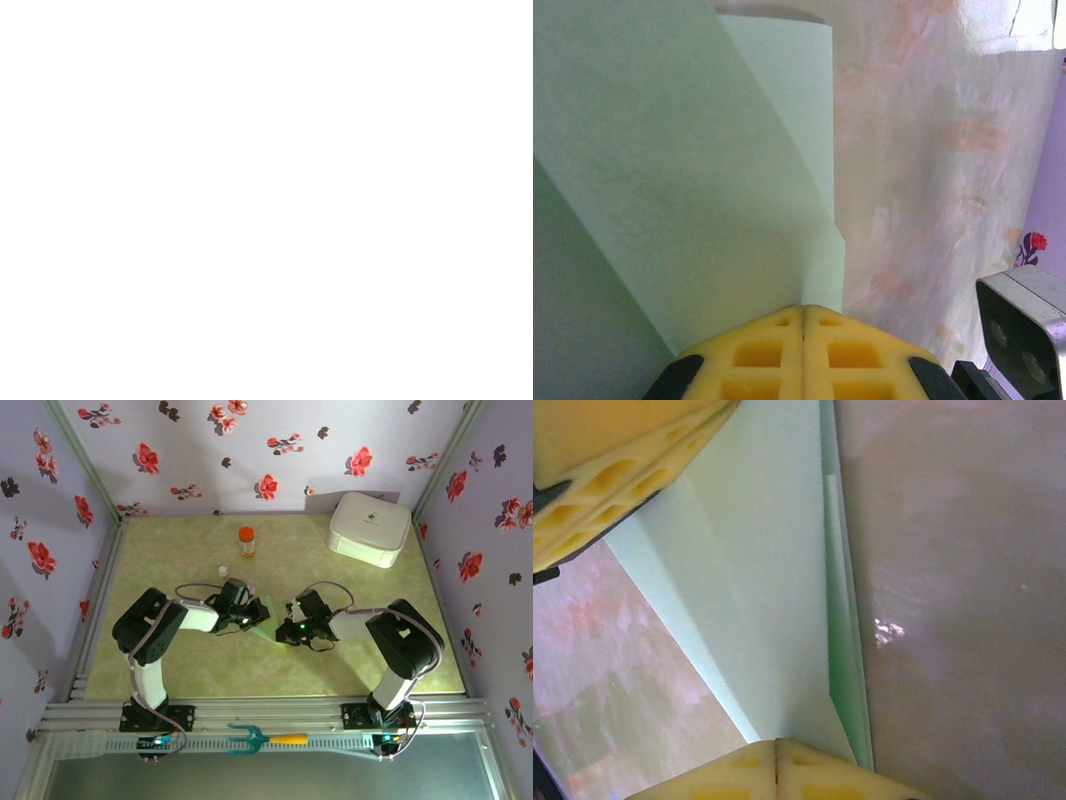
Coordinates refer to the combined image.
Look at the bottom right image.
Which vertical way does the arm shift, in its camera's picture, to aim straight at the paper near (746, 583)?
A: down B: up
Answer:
B
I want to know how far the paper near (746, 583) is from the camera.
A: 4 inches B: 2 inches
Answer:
A
